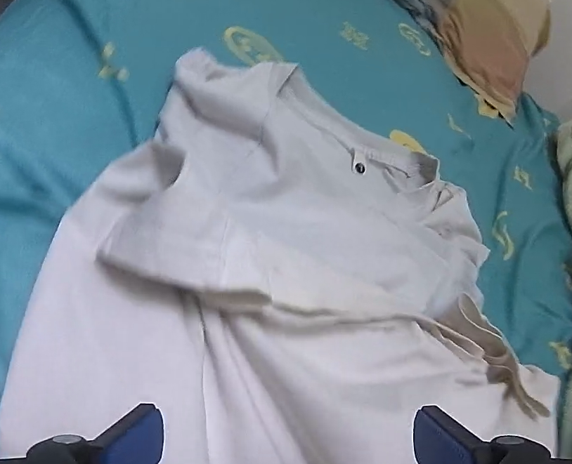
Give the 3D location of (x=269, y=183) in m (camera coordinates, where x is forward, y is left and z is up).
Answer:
(0.391, 0.012, 0.036)

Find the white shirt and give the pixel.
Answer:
(284, 291)

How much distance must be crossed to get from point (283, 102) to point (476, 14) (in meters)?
0.69

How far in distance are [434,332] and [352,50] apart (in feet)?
1.44

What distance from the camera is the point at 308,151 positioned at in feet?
1.36

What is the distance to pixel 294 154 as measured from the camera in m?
0.40

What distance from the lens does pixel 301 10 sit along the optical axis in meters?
0.66

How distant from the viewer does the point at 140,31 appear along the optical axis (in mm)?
441

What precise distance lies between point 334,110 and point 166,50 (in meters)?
0.17

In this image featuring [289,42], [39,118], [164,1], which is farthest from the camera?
[289,42]

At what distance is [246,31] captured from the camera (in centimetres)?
54.4

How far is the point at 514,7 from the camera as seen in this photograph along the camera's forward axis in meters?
0.99

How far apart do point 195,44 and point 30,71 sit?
0.17 meters

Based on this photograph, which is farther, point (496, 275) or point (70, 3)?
point (496, 275)

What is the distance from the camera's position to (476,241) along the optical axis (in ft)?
1.65

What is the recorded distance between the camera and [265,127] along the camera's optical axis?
411 mm

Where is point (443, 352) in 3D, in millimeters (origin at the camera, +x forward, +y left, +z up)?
(354, -112, -83)

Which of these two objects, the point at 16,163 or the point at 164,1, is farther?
the point at 164,1
